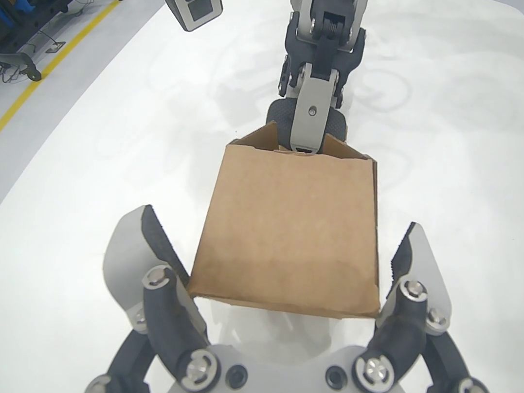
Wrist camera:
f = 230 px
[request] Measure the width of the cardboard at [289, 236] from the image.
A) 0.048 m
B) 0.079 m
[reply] B
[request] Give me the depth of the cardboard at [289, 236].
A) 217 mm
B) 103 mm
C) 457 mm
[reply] B
